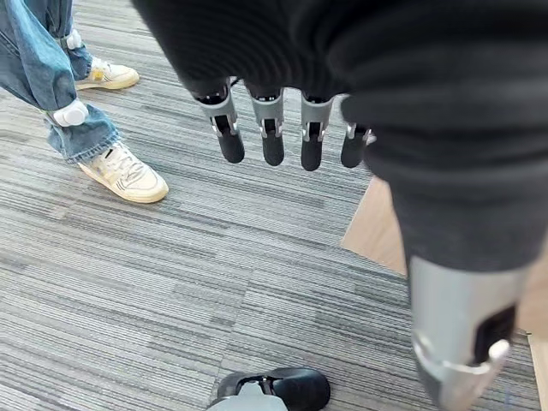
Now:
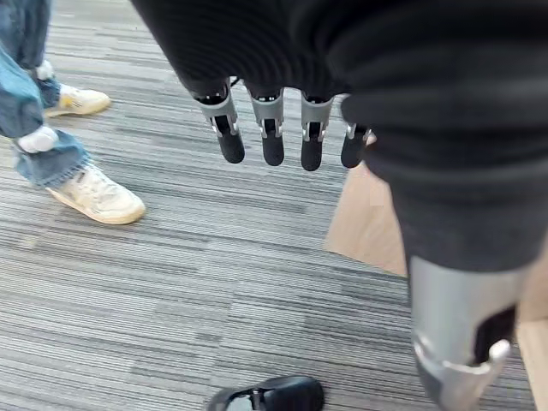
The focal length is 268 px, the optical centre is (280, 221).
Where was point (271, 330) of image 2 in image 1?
[282, 322]
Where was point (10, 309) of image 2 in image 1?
[39, 276]
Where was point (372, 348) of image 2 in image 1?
[381, 351]
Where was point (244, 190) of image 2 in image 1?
[264, 179]
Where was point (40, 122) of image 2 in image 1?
[73, 97]
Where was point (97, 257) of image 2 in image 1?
[121, 233]
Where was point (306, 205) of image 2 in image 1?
[324, 200]
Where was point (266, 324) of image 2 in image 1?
[278, 315]
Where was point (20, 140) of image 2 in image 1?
[53, 114]
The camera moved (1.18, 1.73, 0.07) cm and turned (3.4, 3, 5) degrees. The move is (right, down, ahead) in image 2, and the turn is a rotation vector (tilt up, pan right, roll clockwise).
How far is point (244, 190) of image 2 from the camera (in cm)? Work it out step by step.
In image 1: (264, 179)
Lens distortion: small
With the camera's turn undone = (264, 179) rotated by (-3.4, -3, -5) degrees = (247, 197)
Shift in y = 197 − 190 = 7 px, too small to triangulate
Depth by eye ≈ 64.8 cm
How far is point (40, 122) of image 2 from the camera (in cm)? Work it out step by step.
In image 1: (73, 97)
Lens distortion: small
With the camera's turn undone = (73, 97) rotated by (-3.4, -3, -5) degrees = (45, 130)
Shift in y = 130 − 122 = 8 px, too small to triangulate
Depth by eye ≈ 48.3 cm
